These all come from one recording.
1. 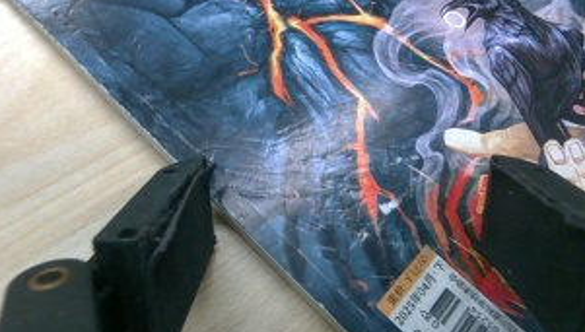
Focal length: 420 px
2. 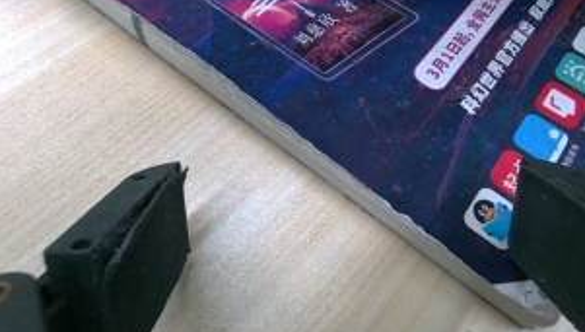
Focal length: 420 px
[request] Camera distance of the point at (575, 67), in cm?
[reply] 12.3 centimeters.
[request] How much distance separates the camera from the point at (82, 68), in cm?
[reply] 12.9 centimeters.
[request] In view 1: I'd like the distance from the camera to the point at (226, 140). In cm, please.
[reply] 10.1 centimeters.
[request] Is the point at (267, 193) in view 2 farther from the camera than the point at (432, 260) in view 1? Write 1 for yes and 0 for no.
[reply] 1
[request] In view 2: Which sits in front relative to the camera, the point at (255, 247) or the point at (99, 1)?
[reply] The point at (255, 247).
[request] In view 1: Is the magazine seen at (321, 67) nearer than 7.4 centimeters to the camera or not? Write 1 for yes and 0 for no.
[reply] 0
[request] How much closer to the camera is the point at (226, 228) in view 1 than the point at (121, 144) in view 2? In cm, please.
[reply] 2.0 centimeters.
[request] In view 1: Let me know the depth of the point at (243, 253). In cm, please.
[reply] 10.5 centimeters.
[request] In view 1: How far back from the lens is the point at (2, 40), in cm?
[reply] 12.9 centimeters.
